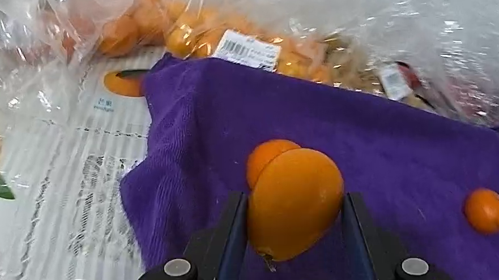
- distant one of the oval orange fruit at pixel (295, 198), the purple towel at pixel (414, 165): The purple towel
- est. distance the oval orange fruit at pixel (295, 198) to the rounder orange at pixel (487, 214): 22.1 centimetres
- the rounder orange at pixel (487, 214) observed depth: 25.0 centimetres
- the oval orange fruit at pixel (295, 198) - width: 2.9 centimetres
